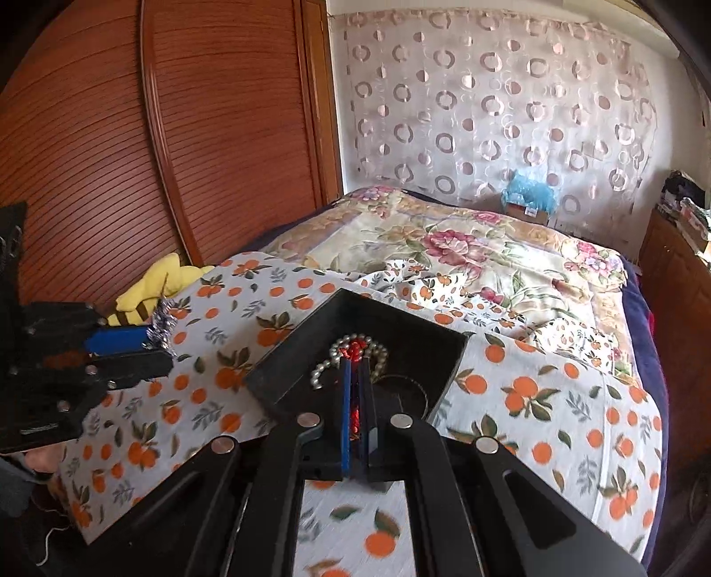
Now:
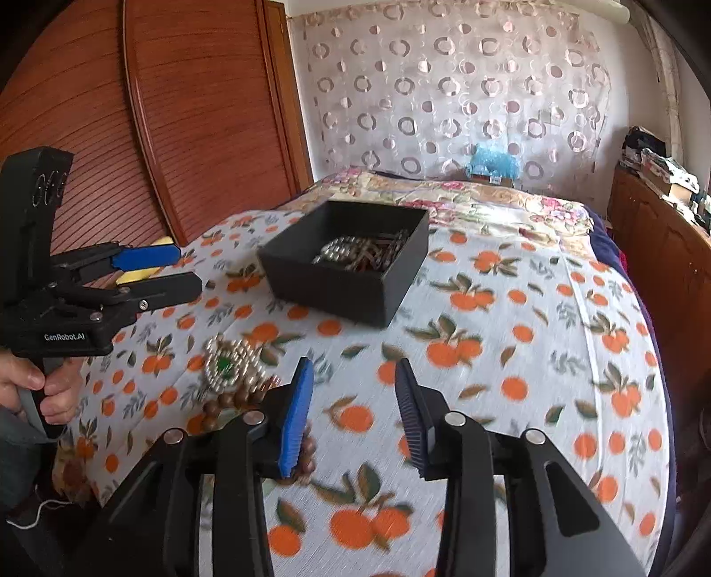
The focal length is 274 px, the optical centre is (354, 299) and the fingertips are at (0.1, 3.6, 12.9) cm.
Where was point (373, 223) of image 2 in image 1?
[393, 323]
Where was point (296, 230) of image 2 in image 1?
[296, 334]
